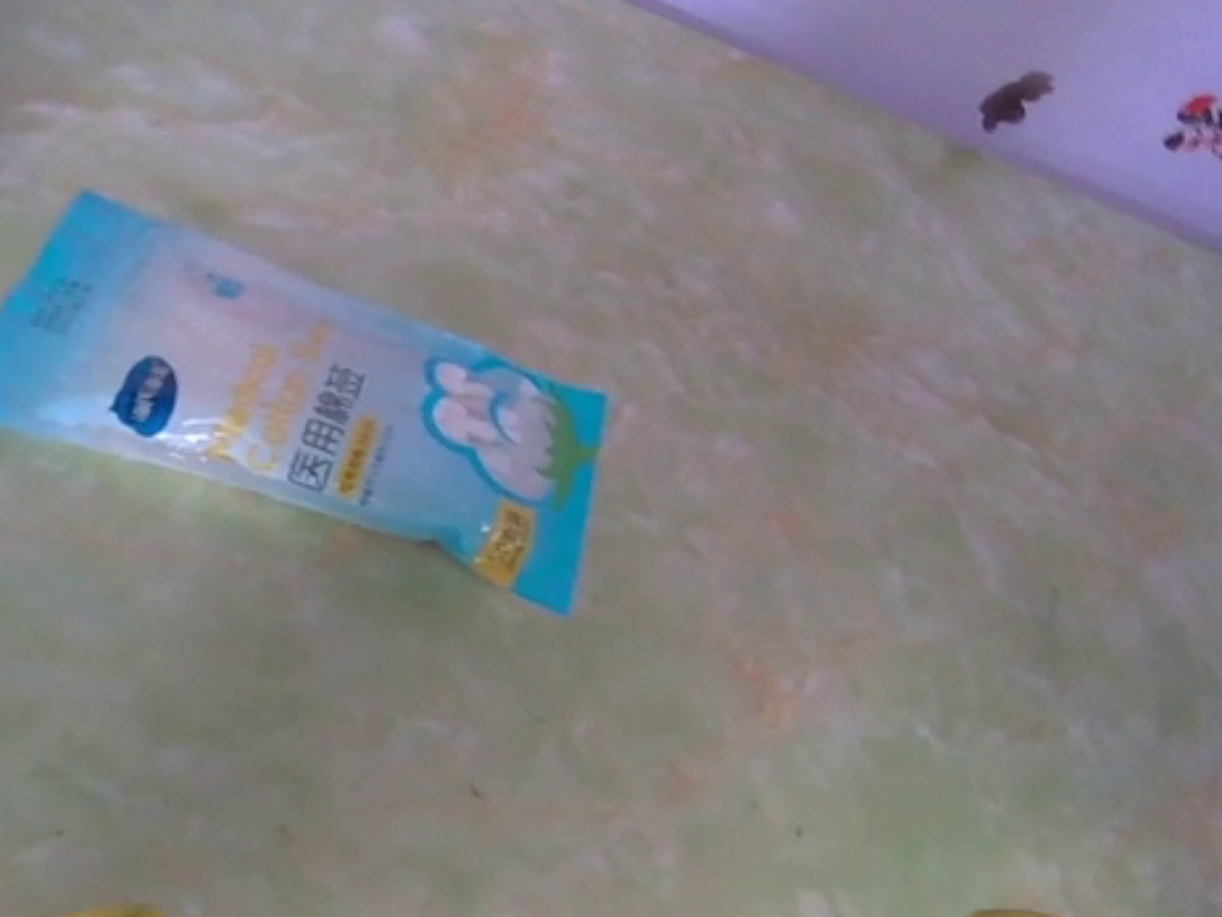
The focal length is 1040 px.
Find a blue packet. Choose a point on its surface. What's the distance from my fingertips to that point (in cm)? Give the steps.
Where the fingertips would meet: pixel (562, 897), depth ≈ 9.5 cm
Blue packet: pixel (148, 338), depth ≈ 29.1 cm
Ahead = object depth - fingertip depth = 29.1 - 9.5 = 19.6 cm
Right of the fingertips ≈ -11.4 cm
Down from the fingertips ≈ -9.6 cm
Total distance = √(ahead² + right² + down²) = √(19.6² + (-11.4)² + (-9.6)²) = 24.6 cm
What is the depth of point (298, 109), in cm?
37.0
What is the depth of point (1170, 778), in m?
0.41
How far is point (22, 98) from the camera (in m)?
0.32
